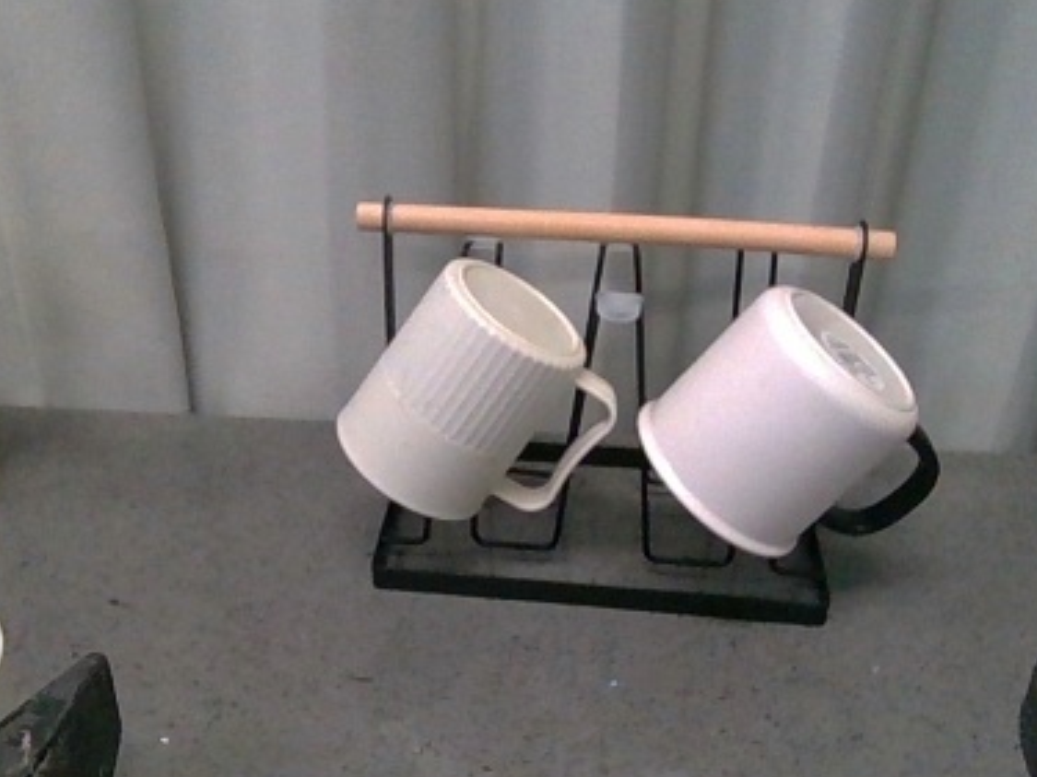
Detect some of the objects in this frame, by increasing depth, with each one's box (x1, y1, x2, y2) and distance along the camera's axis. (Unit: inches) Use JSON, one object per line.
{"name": "white mug", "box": [639, 285, 940, 559], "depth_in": 17.7}
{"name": "white mug", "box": [337, 257, 617, 520], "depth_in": 19.0}
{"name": "black dish rack", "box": [371, 199, 871, 625], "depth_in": 23.3}

